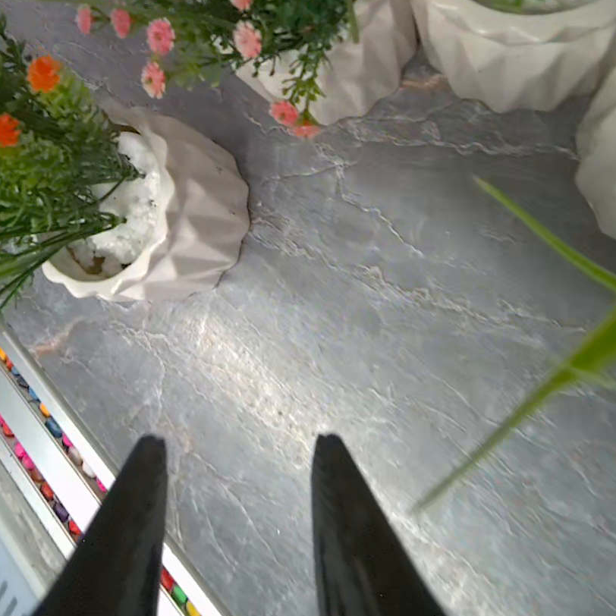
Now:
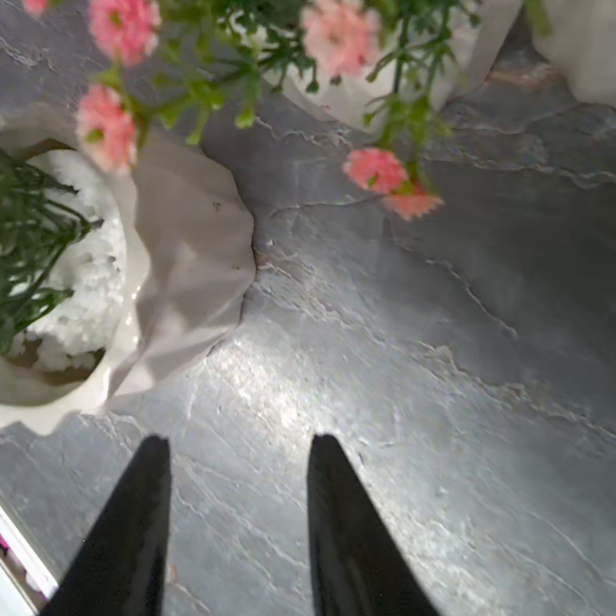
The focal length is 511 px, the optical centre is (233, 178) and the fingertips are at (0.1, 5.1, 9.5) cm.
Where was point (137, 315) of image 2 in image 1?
[166, 220]
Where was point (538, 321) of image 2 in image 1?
[435, 245]
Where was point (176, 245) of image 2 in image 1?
[191, 184]
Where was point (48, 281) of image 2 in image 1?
[111, 207]
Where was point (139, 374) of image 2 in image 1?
[167, 265]
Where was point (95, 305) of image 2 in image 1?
[140, 228]
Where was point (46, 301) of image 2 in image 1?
[110, 221]
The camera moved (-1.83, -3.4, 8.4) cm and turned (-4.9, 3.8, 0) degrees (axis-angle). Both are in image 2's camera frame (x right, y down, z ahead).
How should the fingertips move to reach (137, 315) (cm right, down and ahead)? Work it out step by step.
Same point in image 1: (166, 220)
Lens distortion: small
With the camera's turn undone = (166, 220) rotated by (4.9, -3.8, 0) degrees = (131, 176)
Shift in y = 176 - 315 = -139 px
Pixels from centre = 176 - 178 = -2 px
Depth = (focal length * move down - pixels from centre * move ahead) / shift = (511 * (-3.4) - (-2) * 8.4) / (-139) = (-1737.4 - (-16.8)) / (-139) = -1720.6 / (-139) = 12.4 cm
Right of the camera ~ -2.3 cm
Down from the camera ~ 3.1 cm
Offset = (right, down, depth) - fingertips = (-2.3, 3.1, 12.4) - (0.1, 5.1, 9.5) = (-2.4, -2.0, 2.9) cm
If I closed now, would that point be between the fingertips? no
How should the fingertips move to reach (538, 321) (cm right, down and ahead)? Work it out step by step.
Same point in image 1: (435, 245)
Lens distortion: small
With the camera's turn undone = (435, 245) rotated by (4.9, -3.8, 0) degrees = (395, 200)
Shift in x = 395 - 538 = -143 px
Pixels from centre = 395 - 233 = 162 px
Depth = (focal length * move right - pixels from centre * move ahead) / shift = (511 * (-1.83) - 162 * 8.4) / (-143) = (-935.13 - 1360.8) / (-143) = -2295.93 / (-143) = 16.1 cm
Right of the camera ~ 9.6 cm
Down from the camera ~ 4.2 cm
Offset = (right, down, depth) - fingertips = (9.6, 4.2, 16.1) - (0.1, 5.1, 9.5) = (9.5, -0.9, 6.6) cm
If I closed now, would that point be between the fingertips? no
